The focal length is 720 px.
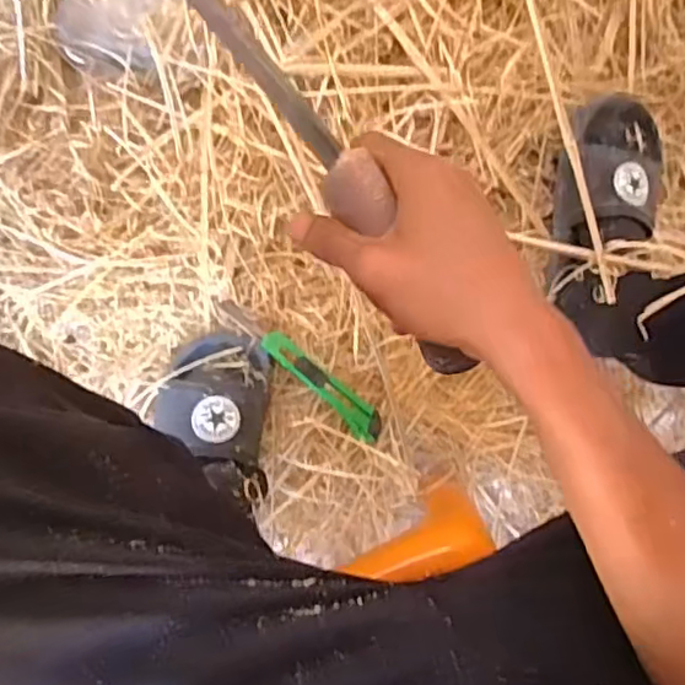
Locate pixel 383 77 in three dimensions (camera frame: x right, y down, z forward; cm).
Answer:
(4.0, -25.5, 69.9)

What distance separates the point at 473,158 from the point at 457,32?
11.8 centimetres

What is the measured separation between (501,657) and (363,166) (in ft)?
0.839

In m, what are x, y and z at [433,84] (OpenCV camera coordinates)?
(0.087, -0.247, 0.692)

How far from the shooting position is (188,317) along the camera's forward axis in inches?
27.64

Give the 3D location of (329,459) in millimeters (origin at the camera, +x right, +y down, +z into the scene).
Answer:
(-13, 115, 709)

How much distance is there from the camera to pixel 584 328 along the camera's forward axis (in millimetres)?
709

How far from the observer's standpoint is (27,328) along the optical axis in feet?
2.251

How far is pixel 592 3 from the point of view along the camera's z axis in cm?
71.4

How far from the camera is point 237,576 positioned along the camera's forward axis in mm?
318

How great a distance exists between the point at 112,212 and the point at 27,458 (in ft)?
1.621

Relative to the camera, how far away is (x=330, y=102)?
2.259ft

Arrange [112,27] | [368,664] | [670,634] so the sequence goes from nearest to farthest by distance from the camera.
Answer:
[670,634] → [368,664] → [112,27]

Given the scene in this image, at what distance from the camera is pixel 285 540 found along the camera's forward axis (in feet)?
2.357

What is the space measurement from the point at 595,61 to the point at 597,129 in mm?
68

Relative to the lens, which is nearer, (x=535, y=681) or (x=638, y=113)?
(x=535, y=681)

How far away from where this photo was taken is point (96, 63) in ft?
2.316

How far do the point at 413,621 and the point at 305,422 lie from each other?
0.359 meters

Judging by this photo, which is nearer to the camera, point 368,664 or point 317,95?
point 368,664

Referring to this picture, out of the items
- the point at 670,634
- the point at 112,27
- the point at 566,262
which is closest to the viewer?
the point at 670,634

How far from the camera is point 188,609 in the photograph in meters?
0.293

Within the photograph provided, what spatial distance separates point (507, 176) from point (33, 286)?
478 mm

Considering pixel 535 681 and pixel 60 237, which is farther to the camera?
pixel 60 237
